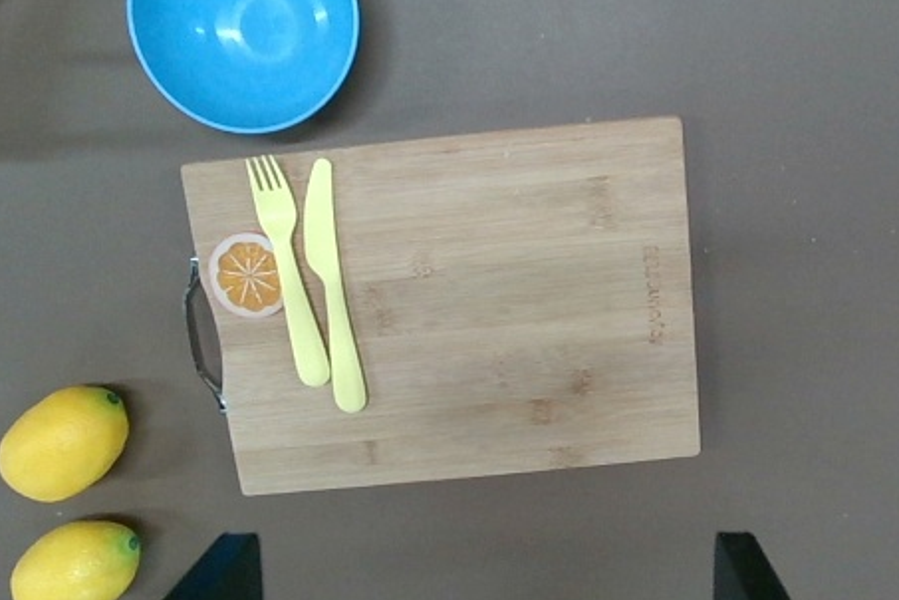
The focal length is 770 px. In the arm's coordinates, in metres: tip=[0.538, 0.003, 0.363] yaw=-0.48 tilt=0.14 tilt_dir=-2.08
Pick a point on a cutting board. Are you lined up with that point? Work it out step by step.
Cutting board: pixel (516, 261)
Going straight down, the gripper lands at: (524, 231)
Error right in the picture ≈ -0.006 m
Error up in the picture ≈ -0.021 m
Picture right, in the arm's axes = (cos(yaw), sin(yaw)) = (cos(-0.48), sin(-0.48)) = (0.887, -0.462)
Picture up, in the arm's axes = (-sin(yaw), cos(yaw)) = (0.462, 0.887)
Move = error right · picture right + error up · picture up = -0.006 · (0.887, -0.462) + (-0.021) · (0.462, 0.887) = (-0.015, -0.016) m
New position = tip + move = (0.538, 0.003) + (-0.015, -0.016) = (0.523, -0.013) m
Distance to move = √((-0.015)² + (-0.016)²) = 0.022 m
Lined up (within 0.02 m)? 0.022 ≥ 0.02, so no
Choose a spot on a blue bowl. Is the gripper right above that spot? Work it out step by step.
Blue bowl: pixel (243, 10)
Going straight down, the gripper lands at: (524, 231)
Error right in the picture ≈ -0.175 m
Error up in the picture ≈ 0.143 m
Picture right, in the arm's axes = (cos(yaw), sin(yaw)) = (cos(-0.48), sin(-0.48)) = (0.887, -0.462)
Picture up, in the arm's axes = (-sin(yaw), cos(yaw)) = (0.462, 0.887)
Move = error right · picture right + error up · picture up = -0.175 · (0.887, -0.462) + 0.143 · (0.462, 0.887) = (-0.089, 0.208) m
New position = tip + move = (0.538, 0.003) + (-0.089, 0.208) = (0.449, 0.211) m
Distance to move = √((-0.089)² + 0.208²) = 0.226 m
Lined up (within 0.02 m)? 0.226 ≥ 0.02, so no
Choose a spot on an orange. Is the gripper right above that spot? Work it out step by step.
Orange: pixel (243, 261)
Going straight down, the gripper lands at: (524, 231)
Error right in the picture ≈ -0.188 m
Error up in the picture ≈ -0.016 m
Picture right, in the arm's axes = (cos(yaw), sin(yaw)) = (cos(-0.48), sin(-0.48)) = (0.887, -0.462)
Picture up, in the arm's axes = (-sin(yaw), cos(yaw)) = (0.462, 0.887)
Move = error right · picture right + error up · picture up = -0.188 · (0.887, -0.462) + (-0.016) · (0.462, 0.887) = (-0.174, 0.073) m
New position = tip + move = (0.538, 0.003) + (-0.174, 0.073) = (0.364, 0.076) m
Distance to move = √((-0.174)² + 0.073²) = 0.189 m
Lined up (within 0.02 m)? 0.189 ≥ 0.02, so no
